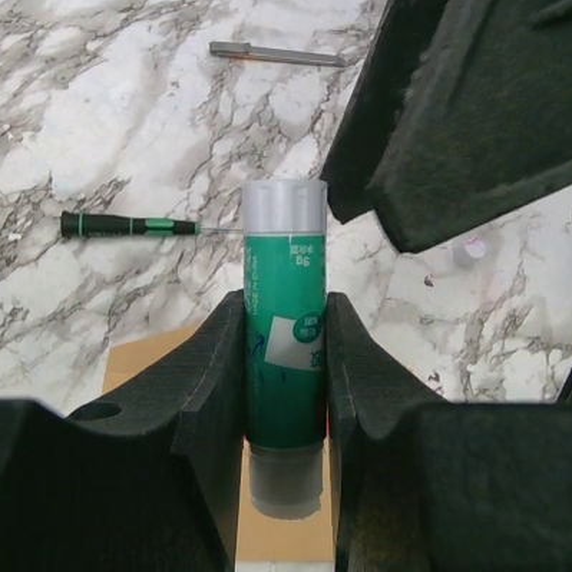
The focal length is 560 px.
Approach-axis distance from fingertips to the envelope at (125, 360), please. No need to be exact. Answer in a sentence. Counting only the direction the gripper points, the envelope at (125, 360) is ahead of the jaw tips by 10cm.
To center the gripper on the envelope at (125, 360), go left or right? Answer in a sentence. From the hand's current position, the envelope at (125, 360) is to the left.
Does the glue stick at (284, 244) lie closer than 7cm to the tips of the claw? yes
